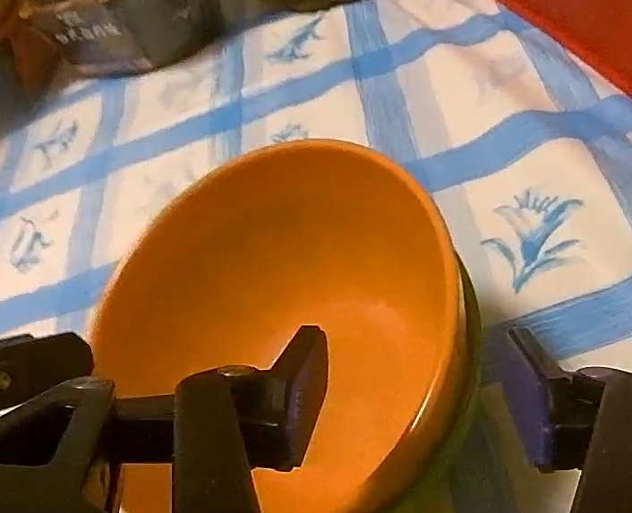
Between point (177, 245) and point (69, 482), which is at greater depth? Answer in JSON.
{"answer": "point (177, 245)"}

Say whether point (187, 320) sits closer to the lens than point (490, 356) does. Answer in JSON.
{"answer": true}

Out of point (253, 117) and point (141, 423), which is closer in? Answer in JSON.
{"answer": "point (141, 423)"}

